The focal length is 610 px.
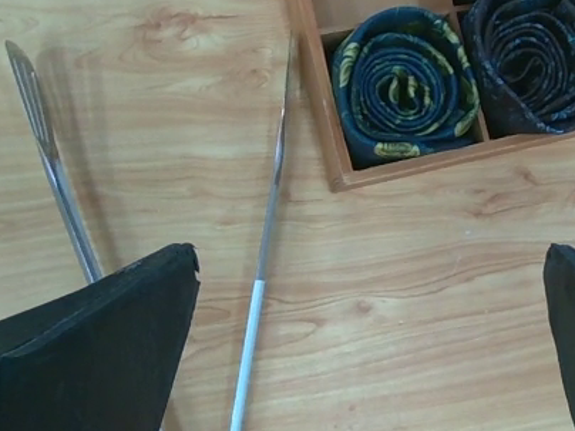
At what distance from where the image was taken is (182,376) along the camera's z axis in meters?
0.370

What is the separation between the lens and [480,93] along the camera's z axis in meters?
0.337

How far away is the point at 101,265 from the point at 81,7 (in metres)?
0.153

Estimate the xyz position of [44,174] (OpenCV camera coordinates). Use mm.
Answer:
(-135, -24, 374)

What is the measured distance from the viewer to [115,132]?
37.8 centimetres

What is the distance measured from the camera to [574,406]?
0.396 feet

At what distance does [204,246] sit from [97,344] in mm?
268

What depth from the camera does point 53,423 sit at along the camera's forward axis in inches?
3.82

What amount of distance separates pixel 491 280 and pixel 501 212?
4.6cm

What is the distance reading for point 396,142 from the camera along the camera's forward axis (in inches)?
12.42

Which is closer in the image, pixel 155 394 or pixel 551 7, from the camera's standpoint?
pixel 155 394

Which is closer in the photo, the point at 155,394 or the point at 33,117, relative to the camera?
the point at 155,394

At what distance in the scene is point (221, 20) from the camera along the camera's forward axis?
0.387 metres

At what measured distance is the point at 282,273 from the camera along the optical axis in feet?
1.241

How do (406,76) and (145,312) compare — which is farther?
(406,76)

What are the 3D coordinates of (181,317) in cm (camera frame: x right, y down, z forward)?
(-2.3, 2.3, 14.8)

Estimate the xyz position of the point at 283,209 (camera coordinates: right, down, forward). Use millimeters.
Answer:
(0, -4, 381)

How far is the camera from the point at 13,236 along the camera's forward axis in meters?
0.370

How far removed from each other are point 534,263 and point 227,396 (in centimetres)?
21.0

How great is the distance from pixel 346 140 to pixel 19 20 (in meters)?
0.204

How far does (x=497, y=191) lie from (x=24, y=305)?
28.9cm
